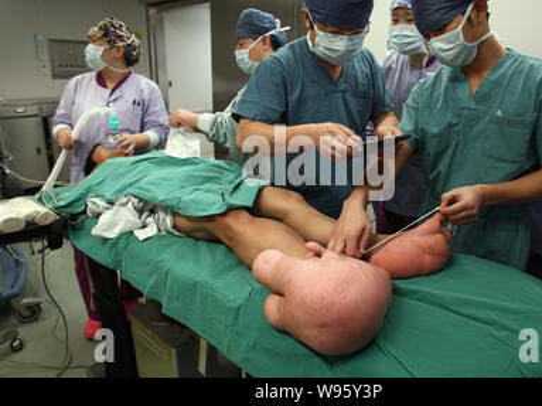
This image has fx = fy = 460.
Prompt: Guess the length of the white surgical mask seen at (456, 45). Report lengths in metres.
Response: 0.17 m

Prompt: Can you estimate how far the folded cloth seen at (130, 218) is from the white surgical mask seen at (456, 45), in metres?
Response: 1.12 m

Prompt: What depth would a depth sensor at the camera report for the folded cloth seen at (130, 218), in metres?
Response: 1.46 m

